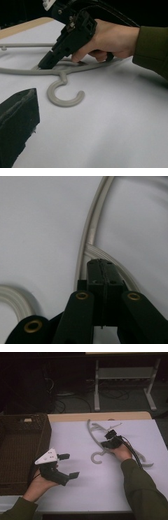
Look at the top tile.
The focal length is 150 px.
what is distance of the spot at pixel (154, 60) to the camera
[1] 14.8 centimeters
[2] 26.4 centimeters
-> 2
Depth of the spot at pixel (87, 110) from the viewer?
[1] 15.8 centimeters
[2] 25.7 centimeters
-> 2
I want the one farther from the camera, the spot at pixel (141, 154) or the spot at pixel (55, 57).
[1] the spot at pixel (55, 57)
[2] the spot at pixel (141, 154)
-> 1
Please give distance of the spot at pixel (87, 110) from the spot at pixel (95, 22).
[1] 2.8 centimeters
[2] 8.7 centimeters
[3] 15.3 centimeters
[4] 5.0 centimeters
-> 3
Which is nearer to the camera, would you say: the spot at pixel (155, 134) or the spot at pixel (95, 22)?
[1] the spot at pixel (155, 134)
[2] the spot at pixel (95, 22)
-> 1
